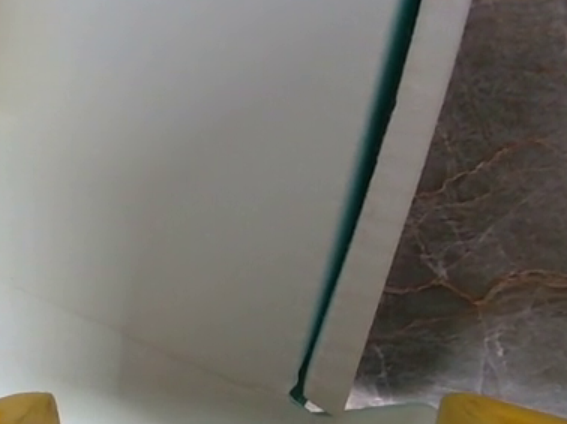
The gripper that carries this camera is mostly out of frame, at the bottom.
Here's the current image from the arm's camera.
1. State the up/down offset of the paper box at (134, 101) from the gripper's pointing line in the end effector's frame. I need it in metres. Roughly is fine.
0.05 m up
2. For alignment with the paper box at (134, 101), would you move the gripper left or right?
Left
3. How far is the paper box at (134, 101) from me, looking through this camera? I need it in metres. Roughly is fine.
0.09 m
